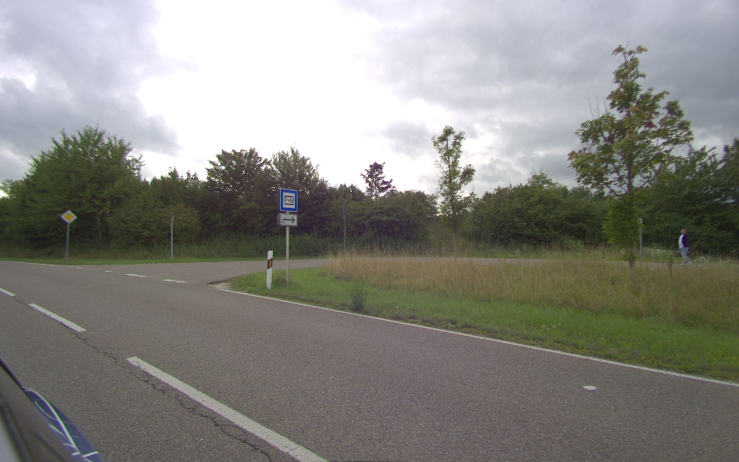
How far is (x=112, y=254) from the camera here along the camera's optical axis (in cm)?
2640

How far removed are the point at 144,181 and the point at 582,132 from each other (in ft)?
107

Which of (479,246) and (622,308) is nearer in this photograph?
(622,308)

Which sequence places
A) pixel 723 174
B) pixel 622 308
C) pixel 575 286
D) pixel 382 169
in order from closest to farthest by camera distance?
1. pixel 622 308
2. pixel 575 286
3. pixel 723 174
4. pixel 382 169

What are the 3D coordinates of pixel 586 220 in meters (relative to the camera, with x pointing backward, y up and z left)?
(-27.63, 0.69, -16.03)

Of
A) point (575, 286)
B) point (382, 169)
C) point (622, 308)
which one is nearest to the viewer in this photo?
point (622, 308)

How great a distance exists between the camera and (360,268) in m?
12.0

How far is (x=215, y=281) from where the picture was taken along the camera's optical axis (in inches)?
486

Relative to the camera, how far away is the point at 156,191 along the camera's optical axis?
2945 cm

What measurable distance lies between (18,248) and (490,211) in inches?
1572

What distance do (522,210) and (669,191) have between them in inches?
416

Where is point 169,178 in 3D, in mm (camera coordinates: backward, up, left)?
(-30881, 3963, 15598)

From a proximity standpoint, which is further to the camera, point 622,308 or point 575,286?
point 575,286

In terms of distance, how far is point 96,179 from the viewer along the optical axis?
2930 cm

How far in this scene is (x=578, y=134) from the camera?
1065cm

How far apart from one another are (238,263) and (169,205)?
11.5 metres

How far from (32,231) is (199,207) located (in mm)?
13520

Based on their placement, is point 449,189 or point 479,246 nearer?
point 449,189

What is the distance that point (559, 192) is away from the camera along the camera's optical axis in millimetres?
29644

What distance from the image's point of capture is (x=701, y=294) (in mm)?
7870

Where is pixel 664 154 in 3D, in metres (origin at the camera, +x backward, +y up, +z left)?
(-10.13, 1.92, -7.93)

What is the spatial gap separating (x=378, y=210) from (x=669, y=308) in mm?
22757

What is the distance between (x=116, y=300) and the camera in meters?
8.83
